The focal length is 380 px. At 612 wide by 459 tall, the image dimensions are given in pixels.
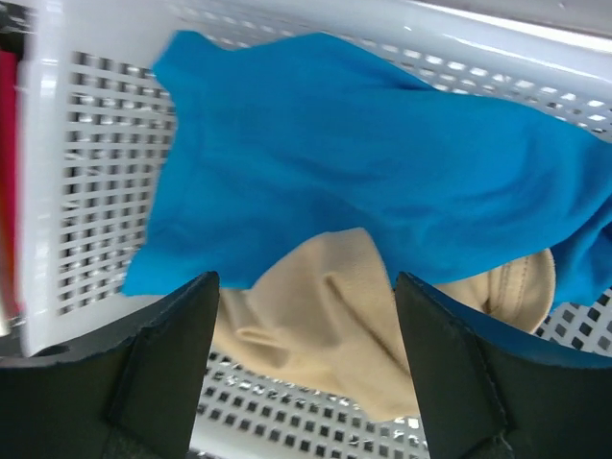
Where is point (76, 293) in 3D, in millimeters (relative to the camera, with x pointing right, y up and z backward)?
(-150, -42, -245)

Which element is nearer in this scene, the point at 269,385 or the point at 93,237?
the point at 93,237

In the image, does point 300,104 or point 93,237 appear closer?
point 300,104

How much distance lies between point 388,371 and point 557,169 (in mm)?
123

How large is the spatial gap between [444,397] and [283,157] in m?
0.130

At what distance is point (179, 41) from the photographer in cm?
19.5

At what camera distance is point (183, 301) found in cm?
11.3

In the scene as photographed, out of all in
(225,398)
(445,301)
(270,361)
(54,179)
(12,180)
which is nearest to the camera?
(445,301)

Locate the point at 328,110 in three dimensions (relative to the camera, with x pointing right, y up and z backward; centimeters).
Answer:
(1.0, 5.6, -17.9)

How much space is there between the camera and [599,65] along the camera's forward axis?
14.3 cm

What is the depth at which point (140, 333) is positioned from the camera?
88 mm

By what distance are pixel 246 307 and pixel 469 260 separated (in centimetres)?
13.2

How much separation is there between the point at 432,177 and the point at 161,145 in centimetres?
18.5

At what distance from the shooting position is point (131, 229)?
0.263m

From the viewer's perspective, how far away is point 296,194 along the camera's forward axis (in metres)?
0.194

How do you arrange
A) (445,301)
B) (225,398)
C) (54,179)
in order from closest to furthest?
(445,301) < (54,179) < (225,398)

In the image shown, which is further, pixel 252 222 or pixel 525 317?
pixel 252 222

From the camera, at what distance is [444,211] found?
0.176 m

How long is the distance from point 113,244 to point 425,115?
0.215 m

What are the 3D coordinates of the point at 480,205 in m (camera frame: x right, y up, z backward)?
(0.081, 0.011, -0.173)

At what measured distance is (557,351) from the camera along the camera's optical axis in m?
0.074

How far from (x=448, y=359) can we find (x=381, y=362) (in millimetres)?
95

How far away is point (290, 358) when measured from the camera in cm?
23.4
